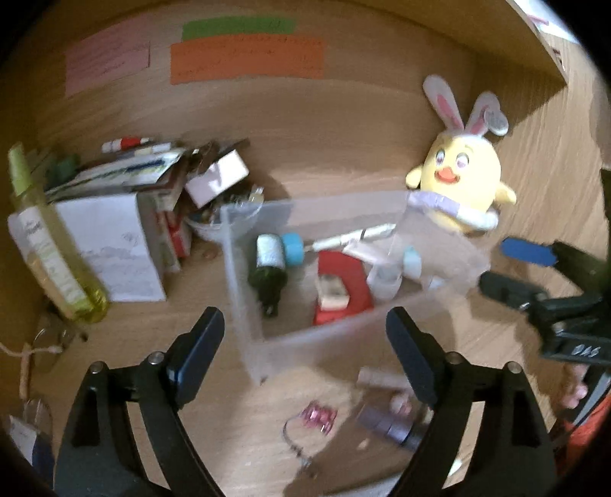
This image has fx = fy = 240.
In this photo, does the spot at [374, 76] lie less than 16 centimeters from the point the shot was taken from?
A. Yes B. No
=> B
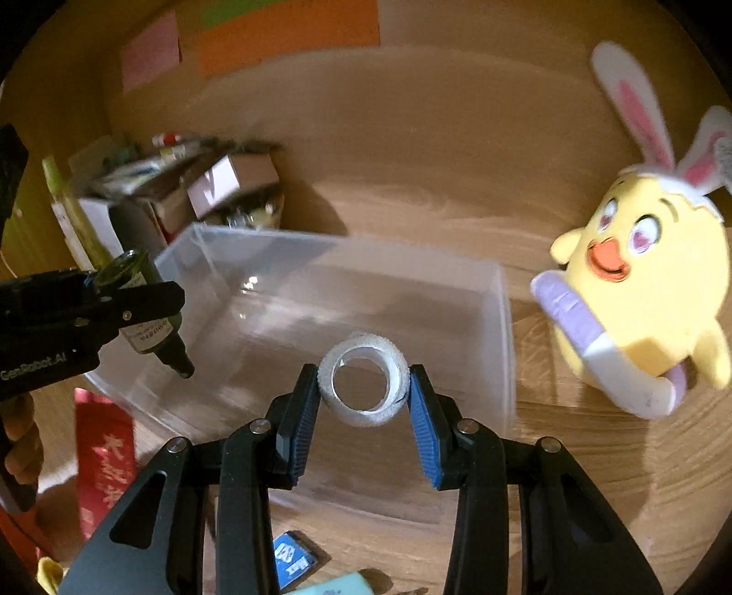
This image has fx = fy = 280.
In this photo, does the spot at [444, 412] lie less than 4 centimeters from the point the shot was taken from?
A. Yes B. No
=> B
